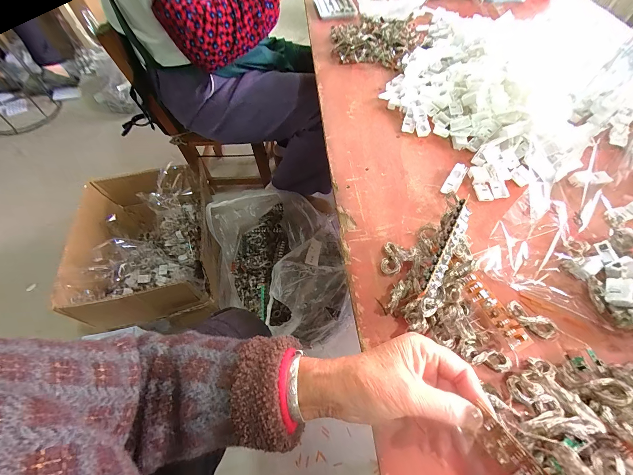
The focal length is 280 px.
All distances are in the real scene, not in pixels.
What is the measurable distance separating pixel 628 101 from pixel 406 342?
0.631 m

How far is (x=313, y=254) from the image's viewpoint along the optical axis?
27.72 inches

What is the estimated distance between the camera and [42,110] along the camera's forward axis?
1456mm

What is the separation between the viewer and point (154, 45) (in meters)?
0.609

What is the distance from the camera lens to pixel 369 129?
1.611 feet

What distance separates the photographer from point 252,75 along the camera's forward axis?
74.4cm

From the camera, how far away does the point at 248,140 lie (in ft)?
3.026

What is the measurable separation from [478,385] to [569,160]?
38.6 cm

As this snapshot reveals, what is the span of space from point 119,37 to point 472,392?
2.816ft

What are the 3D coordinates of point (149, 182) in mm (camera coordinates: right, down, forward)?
(-469, -154, 786)

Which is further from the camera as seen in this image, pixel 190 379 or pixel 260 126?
pixel 260 126

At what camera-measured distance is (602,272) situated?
1.000 ft

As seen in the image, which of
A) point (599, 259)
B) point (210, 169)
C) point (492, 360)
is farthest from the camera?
point (210, 169)

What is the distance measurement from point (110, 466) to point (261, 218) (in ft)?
2.433

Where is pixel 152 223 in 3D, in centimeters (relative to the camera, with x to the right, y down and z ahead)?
(-56.7, -4.8, 96.4)

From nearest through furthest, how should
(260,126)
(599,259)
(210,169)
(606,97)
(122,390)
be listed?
(122,390) < (599,259) < (606,97) < (260,126) < (210,169)

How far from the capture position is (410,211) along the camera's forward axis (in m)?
0.380

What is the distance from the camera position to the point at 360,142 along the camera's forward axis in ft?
1.537

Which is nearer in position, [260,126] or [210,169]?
[260,126]

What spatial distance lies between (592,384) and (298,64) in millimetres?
994

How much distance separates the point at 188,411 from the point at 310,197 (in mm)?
829

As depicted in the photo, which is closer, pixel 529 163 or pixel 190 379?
pixel 190 379

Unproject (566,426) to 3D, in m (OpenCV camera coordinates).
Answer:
(0.164, 0.123, 0.183)
